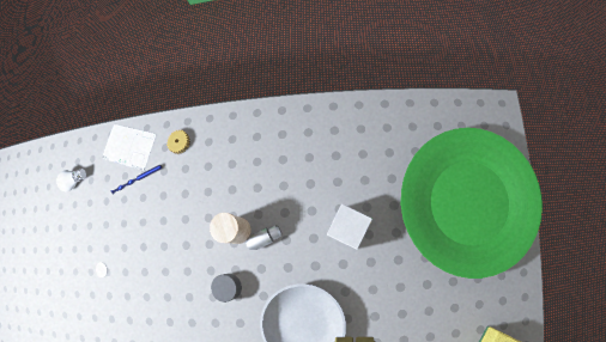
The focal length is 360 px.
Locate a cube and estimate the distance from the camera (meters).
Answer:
[349, 226], 0.393 meters

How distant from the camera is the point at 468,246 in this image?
1.318 ft

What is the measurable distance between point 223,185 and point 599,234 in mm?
1429

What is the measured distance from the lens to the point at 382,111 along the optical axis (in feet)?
1.504

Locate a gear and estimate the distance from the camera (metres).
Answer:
[179,141], 0.472 metres

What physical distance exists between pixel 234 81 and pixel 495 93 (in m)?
1.095

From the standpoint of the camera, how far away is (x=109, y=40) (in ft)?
4.989

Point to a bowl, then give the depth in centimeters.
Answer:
(301, 323), 40.7 centimeters

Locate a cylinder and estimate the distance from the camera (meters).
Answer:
(225, 287), 0.410 meters

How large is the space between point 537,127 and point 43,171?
1.530m

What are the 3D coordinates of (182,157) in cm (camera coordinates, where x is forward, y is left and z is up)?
(47.8, 16.6, 2.1)

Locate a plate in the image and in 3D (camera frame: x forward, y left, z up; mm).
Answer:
[471, 202], at (414, -211, -38)

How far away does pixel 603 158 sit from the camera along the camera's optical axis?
112.7 cm

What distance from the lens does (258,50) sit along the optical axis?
4.559ft

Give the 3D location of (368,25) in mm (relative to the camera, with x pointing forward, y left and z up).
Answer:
(1363, -246, 596)

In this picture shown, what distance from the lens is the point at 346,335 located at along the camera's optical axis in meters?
0.401

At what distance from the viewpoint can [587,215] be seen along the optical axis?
108.7cm

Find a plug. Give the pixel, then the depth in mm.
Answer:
(262, 237), 420 mm

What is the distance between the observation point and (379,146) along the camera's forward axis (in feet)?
1.471
